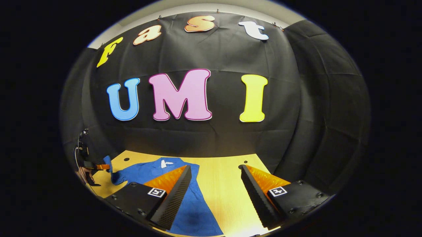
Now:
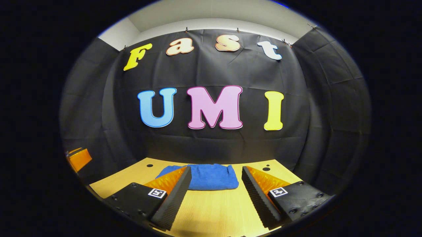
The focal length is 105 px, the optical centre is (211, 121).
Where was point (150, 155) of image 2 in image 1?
[126, 149]
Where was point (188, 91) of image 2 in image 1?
[150, 80]
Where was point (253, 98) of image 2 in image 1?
[225, 83]
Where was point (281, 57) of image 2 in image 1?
[267, 37]
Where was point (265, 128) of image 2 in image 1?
[242, 119]
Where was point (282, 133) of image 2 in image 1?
[264, 125]
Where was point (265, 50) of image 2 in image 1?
[248, 30]
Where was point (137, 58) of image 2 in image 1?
[108, 53]
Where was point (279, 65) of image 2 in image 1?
[265, 45]
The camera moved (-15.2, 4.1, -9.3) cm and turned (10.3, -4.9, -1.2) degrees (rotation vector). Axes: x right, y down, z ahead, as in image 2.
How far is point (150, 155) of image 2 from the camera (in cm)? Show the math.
Match in image 1: (126, 149)
Lens distortion: too large to triangulate
Depth by eye ≈ 75.3 cm
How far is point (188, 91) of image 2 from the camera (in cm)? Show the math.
Match in image 1: (150, 80)
Lens distortion: too large to triangulate
Depth by eye ≈ 65.9 cm
